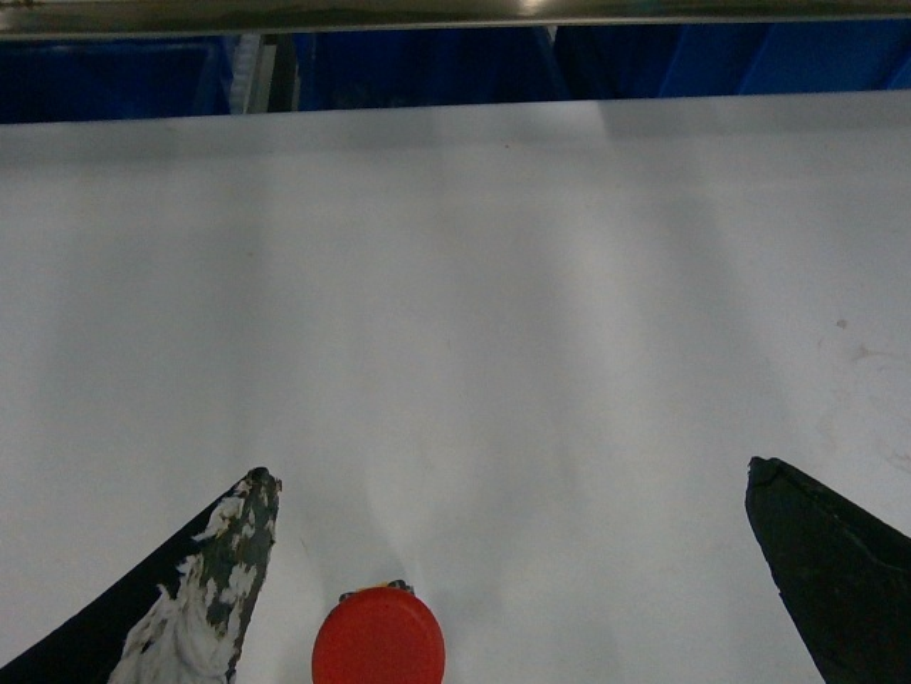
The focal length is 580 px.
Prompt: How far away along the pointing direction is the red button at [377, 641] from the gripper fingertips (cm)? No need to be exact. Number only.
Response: 2

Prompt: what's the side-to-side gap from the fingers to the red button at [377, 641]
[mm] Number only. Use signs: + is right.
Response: -33

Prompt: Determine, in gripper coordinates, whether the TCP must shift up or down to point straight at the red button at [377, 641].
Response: down

